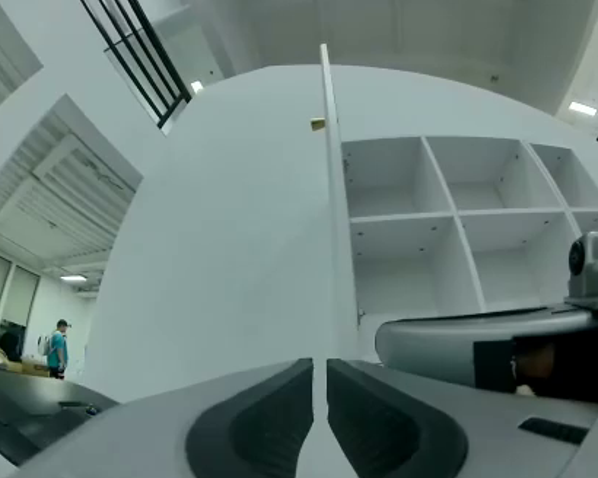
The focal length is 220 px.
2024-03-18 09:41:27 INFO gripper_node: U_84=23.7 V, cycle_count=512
**closest to cam between the point at column 232, row 248 and the point at column 377, row 140? Reply in plain English.**
That would be the point at column 377, row 140.

**Which sits further from the lens, the point at column 220, row 363 or the point at column 183, row 200? Reply in plain English.**
the point at column 183, row 200

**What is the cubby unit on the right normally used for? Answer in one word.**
Storage

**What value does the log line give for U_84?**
23.7 V

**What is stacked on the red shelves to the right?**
The shelves are white, not red, and the compartments in view look empty.

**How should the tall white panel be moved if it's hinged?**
Gently, by its free edge, keeping clear of people.

